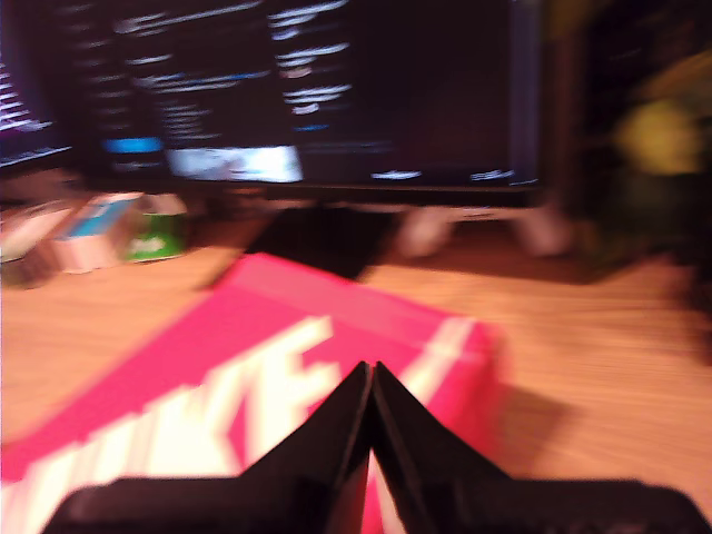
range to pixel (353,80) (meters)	0.39
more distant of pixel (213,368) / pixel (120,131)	pixel (120,131)
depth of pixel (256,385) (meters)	0.30
